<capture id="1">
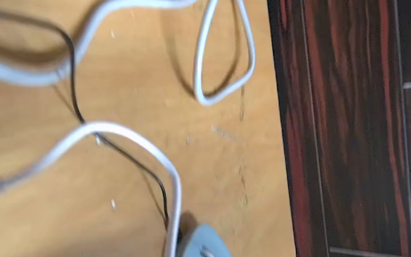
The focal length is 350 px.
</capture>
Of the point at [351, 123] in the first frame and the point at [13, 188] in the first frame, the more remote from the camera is the point at [351, 123] in the first frame.
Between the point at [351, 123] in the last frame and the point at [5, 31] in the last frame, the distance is 18.7 inches.
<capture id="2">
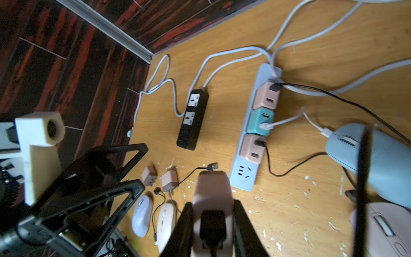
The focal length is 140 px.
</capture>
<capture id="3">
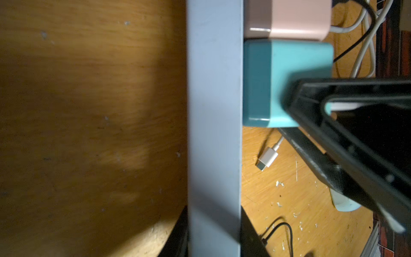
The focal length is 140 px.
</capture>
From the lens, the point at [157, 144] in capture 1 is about 11.3 inches away.
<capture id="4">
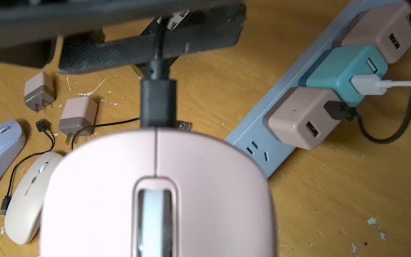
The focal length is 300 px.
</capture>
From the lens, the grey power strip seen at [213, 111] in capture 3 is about 2.6 inches away.
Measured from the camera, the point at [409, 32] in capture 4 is 10.1 inches away.
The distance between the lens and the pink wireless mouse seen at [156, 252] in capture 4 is 2.5 inches.
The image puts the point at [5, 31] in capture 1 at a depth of 6.9 inches.
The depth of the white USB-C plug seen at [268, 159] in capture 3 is 5.8 inches.
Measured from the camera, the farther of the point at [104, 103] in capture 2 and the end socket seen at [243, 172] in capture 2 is the point at [104, 103] in capture 2.
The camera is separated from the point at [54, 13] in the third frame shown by 2.6 inches.
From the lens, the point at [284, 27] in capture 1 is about 22.0 inches away.
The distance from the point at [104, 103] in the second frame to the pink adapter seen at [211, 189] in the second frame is 28.9 inches.
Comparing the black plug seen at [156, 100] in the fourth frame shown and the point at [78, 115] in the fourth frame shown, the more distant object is the point at [78, 115] in the fourth frame shown.
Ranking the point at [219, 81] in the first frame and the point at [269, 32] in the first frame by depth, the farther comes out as the point at [269, 32] in the first frame.
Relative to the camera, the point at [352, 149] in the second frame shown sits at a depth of 7.3 inches.
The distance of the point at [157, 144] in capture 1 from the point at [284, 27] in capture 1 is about 13.7 inches.
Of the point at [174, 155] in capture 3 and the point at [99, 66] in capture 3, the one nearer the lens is the point at [99, 66] in capture 3.
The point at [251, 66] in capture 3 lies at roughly 2.7 inches from the camera.
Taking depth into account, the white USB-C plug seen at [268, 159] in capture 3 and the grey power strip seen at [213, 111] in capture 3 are 4.1 inches apart.
